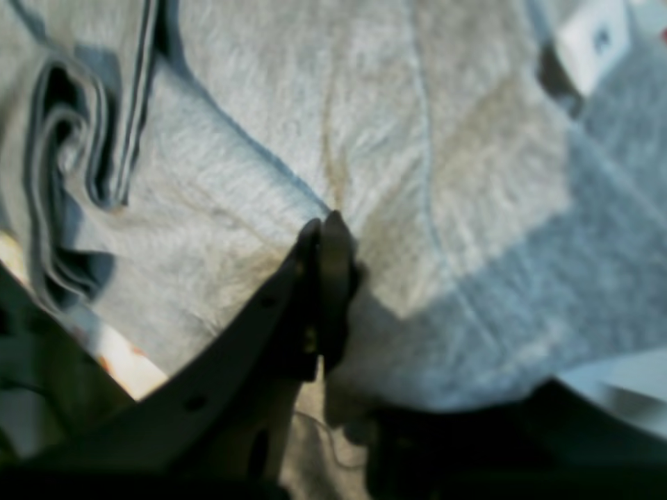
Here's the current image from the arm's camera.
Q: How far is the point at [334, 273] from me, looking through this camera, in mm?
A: That's 89 mm.
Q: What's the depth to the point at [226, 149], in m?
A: That's 0.128 m.
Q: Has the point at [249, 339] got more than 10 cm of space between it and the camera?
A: no
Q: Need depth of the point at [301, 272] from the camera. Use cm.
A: Roughly 9.1 cm from the viewpoint.
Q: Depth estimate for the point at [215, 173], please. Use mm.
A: Somewhere near 128 mm.
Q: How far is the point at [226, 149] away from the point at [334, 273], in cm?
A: ~6.5 cm
